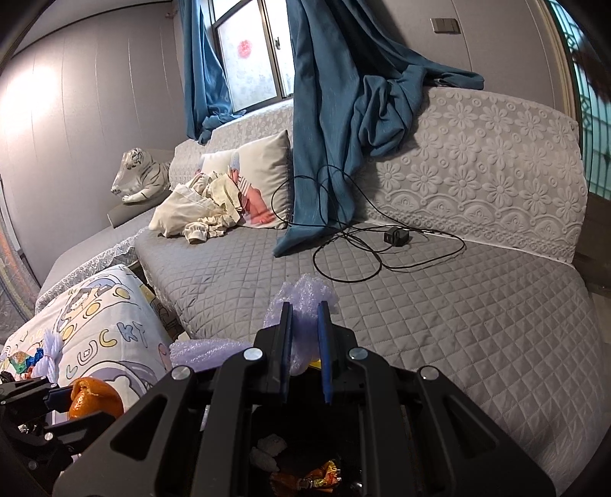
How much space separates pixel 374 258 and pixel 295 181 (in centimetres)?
42.0

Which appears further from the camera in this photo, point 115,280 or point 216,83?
point 216,83

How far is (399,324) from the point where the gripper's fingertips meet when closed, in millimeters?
328

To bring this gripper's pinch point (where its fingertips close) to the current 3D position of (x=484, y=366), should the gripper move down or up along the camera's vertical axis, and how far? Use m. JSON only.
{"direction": "down", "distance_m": 0.153}

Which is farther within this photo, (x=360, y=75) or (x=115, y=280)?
(x=360, y=75)

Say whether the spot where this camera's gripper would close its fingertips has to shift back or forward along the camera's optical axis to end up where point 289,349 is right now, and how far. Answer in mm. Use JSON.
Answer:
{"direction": "back", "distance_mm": 43}

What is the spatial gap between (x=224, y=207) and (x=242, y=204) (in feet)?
0.287

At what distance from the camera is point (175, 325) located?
2.485 feet

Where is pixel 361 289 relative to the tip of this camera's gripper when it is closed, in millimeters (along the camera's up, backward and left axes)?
(-52, -373, -122)

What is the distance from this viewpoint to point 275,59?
124.6cm

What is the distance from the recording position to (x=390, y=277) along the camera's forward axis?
0.518 m

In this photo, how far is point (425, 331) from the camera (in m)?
0.359

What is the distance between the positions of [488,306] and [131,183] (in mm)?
2476

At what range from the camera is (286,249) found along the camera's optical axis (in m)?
0.705

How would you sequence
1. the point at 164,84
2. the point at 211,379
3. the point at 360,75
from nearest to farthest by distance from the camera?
the point at 211,379 → the point at 360,75 → the point at 164,84

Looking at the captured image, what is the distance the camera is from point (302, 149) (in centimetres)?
80.5

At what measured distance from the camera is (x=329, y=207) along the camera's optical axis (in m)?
0.788

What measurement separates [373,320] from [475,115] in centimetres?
65.1

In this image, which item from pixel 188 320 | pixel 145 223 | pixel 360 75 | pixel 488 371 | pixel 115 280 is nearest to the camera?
pixel 488 371

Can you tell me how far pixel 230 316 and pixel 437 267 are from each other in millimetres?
503

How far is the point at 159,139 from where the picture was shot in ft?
6.224

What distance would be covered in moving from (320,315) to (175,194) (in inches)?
41.56

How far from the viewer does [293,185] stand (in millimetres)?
864

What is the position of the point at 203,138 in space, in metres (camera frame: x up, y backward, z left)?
(0.816, -1.487, 0.755)

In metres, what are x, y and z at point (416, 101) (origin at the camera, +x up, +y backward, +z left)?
(0.460, -0.566, -0.345)

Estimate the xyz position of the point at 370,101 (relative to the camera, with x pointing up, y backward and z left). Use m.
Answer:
(0.475, -0.632, -0.210)

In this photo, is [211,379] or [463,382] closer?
[211,379]
